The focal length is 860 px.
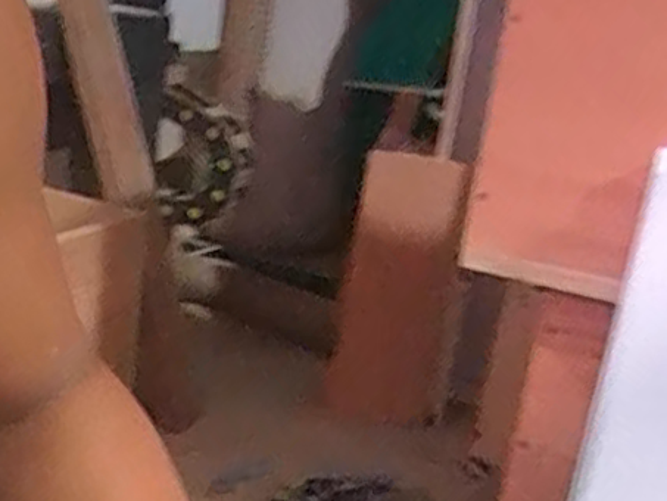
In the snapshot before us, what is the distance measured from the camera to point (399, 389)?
1.641m

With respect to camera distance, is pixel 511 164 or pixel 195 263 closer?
pixel 511 164

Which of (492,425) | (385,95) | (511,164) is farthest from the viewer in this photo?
(385,95)

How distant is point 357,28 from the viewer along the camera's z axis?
2120mm

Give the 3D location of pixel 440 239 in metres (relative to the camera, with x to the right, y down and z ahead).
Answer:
(0.196, -0.020, 1.580)

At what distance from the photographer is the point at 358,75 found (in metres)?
2.108

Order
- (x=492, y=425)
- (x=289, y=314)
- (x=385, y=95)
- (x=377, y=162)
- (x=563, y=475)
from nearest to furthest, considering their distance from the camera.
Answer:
(x=563, y=475) < (x=492, y=425) < (x=377, y=162) < (x=289, y=314) < (x=385, y=95)

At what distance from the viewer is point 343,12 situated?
2147 mm

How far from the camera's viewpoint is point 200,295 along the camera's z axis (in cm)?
198.6

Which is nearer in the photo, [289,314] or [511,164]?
[511,164]

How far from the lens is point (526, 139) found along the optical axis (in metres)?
1.068

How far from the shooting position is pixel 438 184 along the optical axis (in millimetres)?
1582

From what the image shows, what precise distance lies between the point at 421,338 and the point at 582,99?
2.420 ft

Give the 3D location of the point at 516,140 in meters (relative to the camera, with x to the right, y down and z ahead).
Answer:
(0.230, -0.138, 1.093)

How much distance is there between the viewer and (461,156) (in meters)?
1.532

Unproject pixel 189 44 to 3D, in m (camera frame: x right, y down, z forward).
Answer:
(-0.292, -0.416, 1.733)

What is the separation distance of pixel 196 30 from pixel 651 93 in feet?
3.759

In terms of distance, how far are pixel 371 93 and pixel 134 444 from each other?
172.6 cm

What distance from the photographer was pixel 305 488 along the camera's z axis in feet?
3.944

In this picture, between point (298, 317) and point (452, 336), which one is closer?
point (452, 336)

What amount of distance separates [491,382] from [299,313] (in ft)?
1.599

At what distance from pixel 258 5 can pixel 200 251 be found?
0.601 m

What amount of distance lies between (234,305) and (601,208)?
1.265 m
